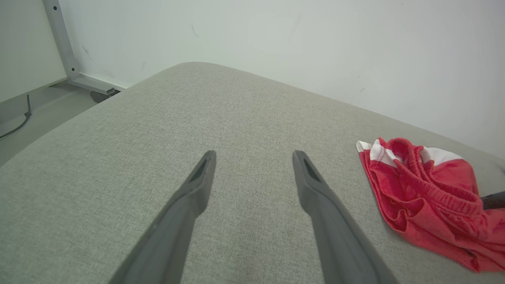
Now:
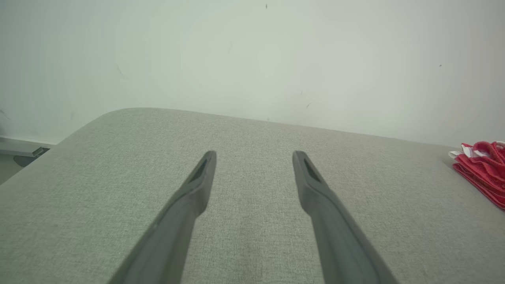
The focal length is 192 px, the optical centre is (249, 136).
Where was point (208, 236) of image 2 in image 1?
[280, 162]
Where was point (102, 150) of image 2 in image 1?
[189, 87]
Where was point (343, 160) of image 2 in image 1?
hidden
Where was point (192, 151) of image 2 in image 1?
[262, 101]
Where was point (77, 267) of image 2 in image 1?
[182, 158]
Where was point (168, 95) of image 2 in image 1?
[231, 58]
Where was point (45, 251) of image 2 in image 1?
[157, 144]
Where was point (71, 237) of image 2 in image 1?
[176, 139]
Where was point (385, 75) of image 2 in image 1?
[454, 73]
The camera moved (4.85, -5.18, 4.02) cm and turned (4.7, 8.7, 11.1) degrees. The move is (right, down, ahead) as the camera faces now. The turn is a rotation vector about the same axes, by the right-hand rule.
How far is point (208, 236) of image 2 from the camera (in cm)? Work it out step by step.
Same point in image 1: (280, 162)
Lens distortion: small
Without the rotation = (280, 162) rotated by (-4.7, -8.7, -11.1) degrees = (257, 174)
Disparity in y = 174 - 236 = -62 px
Pixels from centre = 174 - 136 = 38 px
Depth = (focal length · move down - pixels from centre · move ahead) / disparity = (192 · (-5.18) - 38 · 4.02) / (-62) = (-994.56 - 152.76) / (-62) = -1147.32 / (-62) = 18.5 cm
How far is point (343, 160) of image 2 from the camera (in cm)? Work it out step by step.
Same point in image 1: hidden, so can't triangulate
Depth by eye ≈ 31.6 cm
